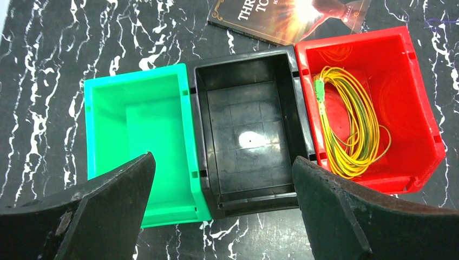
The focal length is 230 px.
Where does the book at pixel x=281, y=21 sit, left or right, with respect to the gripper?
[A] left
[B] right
B
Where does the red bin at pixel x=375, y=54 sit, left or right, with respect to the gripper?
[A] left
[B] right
B
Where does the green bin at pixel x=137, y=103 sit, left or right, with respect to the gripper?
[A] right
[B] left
B
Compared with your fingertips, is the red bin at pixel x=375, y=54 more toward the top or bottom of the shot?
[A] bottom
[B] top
B
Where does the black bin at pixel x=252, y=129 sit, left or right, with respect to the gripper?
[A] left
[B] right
B
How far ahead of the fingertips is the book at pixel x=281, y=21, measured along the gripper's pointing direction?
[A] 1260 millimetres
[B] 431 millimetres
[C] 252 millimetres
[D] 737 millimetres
C
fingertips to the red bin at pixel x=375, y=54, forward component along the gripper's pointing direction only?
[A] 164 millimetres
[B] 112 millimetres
A
